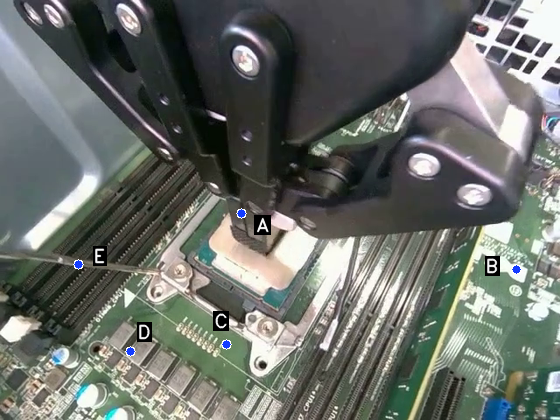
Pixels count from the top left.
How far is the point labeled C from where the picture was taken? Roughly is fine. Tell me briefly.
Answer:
Approximately 15cm.
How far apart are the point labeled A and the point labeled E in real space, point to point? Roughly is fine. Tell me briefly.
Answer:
About 8cm.
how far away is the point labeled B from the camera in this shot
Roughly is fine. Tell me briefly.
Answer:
Close to 16cm.
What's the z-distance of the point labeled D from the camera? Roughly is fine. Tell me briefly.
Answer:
Close to 14cm.
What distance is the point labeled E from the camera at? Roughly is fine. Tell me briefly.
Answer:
Its depth is about 16cm.
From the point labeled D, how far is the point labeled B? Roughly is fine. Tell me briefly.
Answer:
I'd say 18cm.
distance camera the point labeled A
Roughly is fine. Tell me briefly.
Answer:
Looks like 14cm.
